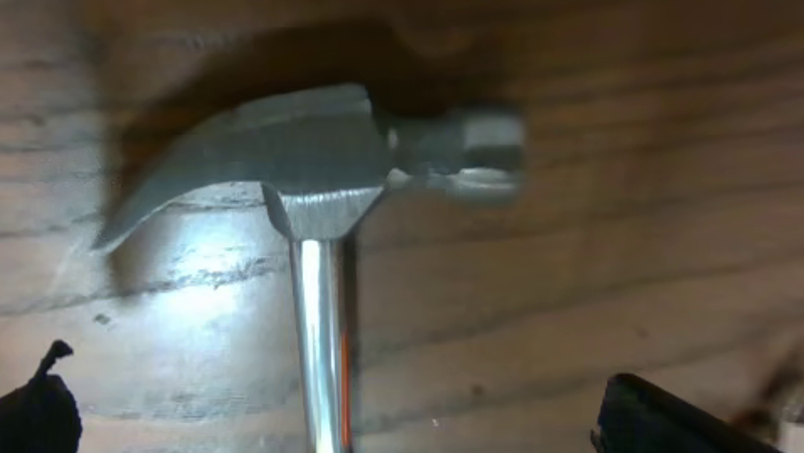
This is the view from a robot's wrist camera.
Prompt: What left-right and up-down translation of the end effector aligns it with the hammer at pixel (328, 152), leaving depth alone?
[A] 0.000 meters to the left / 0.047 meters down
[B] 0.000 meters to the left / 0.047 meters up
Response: B

